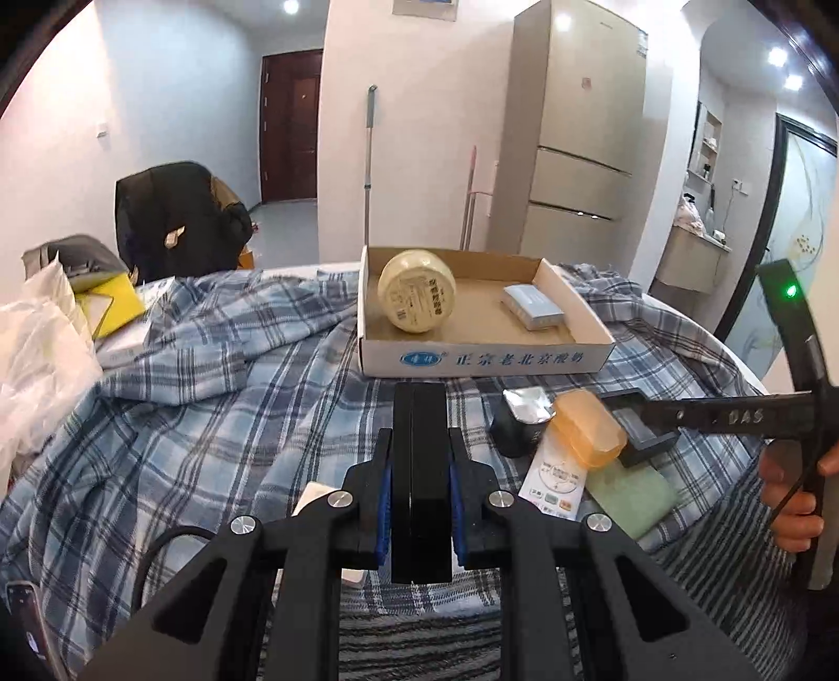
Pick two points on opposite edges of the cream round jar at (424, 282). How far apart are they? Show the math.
Actual size ≈ 7.2 cm
Edges: (388, 319), (445, 263)
Apparent size = √((445 - 388)² + (319 - 263)²) = 80 px
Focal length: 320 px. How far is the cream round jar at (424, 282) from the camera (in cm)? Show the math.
Distance = focal length × actual size / apparent size = 320 × 7.2 / 80 = 28.8 cm
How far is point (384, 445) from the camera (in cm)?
10.1
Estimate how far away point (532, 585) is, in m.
0.05
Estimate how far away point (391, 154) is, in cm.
139.3
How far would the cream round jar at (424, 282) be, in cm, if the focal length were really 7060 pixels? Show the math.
Distance = focal length × actual size / apparent size = 7060 × 7.2 / 80 = 635.4 cm
